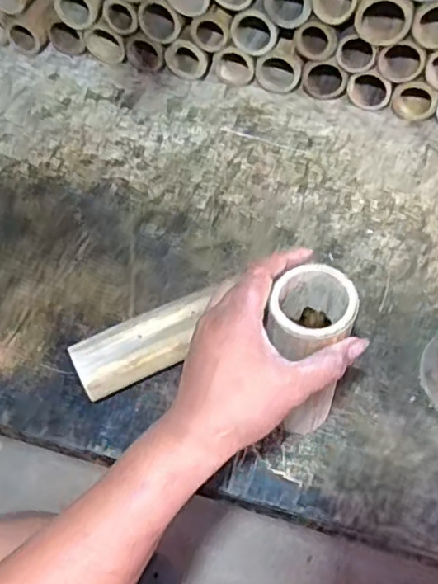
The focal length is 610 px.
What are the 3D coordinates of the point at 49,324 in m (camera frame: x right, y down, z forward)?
(-0.172, 0.034, 0.621)

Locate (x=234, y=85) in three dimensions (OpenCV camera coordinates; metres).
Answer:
(0.021, -0.269, 0.806)

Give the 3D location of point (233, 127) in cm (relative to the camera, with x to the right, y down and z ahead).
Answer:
(1.8, -20.3, 76.3)

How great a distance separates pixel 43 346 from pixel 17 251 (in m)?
0.130

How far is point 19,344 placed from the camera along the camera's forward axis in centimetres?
61.1

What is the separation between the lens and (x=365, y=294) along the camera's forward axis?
61.7 centimetres

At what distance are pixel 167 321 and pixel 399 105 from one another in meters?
0.429

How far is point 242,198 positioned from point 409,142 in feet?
0.733

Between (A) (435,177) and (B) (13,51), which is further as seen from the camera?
(B) (13,51)

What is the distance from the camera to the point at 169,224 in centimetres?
68.2

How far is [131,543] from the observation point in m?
0.375

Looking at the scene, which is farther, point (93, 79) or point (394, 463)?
point (93, 79)

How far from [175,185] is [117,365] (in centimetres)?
26.0

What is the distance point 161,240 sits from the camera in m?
0.669

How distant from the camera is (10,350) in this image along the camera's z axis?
1.997 ft

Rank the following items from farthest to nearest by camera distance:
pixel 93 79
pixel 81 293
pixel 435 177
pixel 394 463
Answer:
pixel 93 79
pixel 435 177
pixel 81 293
pixel 394 463

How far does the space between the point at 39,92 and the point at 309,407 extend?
0.555 metres

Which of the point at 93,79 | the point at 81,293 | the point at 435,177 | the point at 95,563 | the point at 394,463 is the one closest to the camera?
the point at 95,563

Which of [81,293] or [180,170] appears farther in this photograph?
[180,170]

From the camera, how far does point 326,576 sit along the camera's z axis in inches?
37.34

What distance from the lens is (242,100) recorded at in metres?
0.793

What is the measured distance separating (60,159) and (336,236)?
0.343 m

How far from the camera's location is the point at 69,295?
63.8 cm
